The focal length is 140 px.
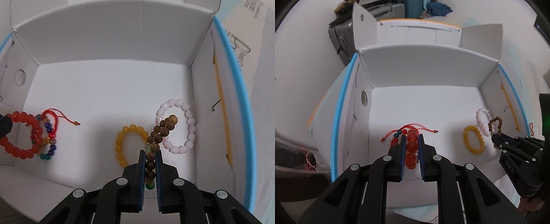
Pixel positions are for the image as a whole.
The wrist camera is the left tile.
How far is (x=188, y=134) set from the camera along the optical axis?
0.194 metres

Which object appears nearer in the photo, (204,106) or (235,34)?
(204,106)

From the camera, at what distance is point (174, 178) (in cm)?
7.7

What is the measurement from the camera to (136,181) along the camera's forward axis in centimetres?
7.6

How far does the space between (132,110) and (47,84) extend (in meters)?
0.181

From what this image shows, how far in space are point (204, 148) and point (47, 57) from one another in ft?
1.066

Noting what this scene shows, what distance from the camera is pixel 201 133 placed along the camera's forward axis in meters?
0.170

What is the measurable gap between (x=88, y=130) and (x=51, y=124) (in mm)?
71

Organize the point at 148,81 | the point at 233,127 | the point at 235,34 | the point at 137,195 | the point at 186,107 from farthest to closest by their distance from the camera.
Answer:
the point at 235,34 → the point at 148,81 → the point at 186,107 → the point at 233,127 → the point at 137,195

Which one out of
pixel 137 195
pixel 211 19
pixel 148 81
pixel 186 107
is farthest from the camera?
pixel 148 81

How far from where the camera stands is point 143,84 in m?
0.224

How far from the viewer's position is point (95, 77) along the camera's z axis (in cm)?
23.1

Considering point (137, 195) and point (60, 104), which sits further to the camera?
point (60, 104)

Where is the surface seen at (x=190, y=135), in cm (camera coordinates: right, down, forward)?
(7.7, 3.3, 18.9)

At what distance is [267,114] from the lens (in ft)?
0.651

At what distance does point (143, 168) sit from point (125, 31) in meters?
0.185

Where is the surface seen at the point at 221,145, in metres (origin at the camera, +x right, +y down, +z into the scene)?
(0.082, 0.032, 0.116)

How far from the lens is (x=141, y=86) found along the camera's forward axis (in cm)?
22.3

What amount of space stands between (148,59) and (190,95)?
97 millimetres

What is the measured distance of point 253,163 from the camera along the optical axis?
0.227 ft

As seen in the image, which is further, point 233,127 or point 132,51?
point 132,51

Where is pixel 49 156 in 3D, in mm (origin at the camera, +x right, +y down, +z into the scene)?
(-144, 67, 183)

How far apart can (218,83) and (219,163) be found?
0.279 ft
